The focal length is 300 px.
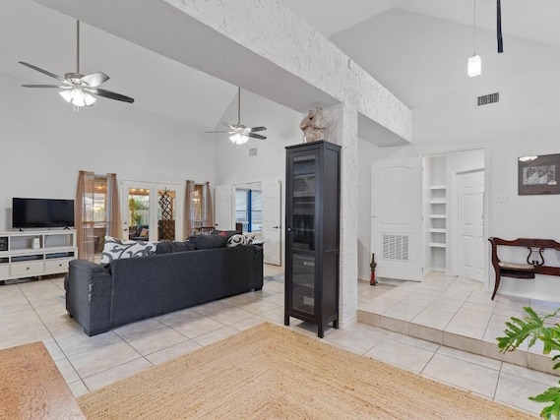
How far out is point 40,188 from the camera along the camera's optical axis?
5880mm

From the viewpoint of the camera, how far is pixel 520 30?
3871mm

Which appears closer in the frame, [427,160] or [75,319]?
[75,319]

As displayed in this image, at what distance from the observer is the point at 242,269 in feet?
15.1

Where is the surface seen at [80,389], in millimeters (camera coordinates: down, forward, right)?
(1334, 2192, -1488)

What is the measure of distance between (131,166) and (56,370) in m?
6.59

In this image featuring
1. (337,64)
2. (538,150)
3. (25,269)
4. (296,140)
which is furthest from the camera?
(296,140)

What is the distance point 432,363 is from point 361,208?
340 cm

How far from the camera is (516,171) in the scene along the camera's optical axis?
4247 mm

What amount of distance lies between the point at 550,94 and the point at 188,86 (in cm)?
696

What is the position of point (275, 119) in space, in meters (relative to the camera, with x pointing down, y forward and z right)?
(-2.27, 7.48, -0.13)

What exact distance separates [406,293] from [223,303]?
8.72 feet

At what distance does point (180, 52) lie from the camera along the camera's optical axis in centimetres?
235

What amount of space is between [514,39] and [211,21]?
14.3 feet

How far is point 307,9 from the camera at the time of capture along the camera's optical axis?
4.98m

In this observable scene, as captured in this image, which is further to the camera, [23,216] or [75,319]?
[23,216]

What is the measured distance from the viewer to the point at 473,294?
171 inches

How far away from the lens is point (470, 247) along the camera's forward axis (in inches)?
215

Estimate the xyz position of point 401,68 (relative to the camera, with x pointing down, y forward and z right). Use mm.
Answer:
(-2305, 4875, 1967)

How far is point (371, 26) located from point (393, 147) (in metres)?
2.03

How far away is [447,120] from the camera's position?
4.78 metres

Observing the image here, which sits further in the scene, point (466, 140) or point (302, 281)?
point (466, 140)

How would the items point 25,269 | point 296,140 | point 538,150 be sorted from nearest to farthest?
point 538,150, point 25,269, point 296,140
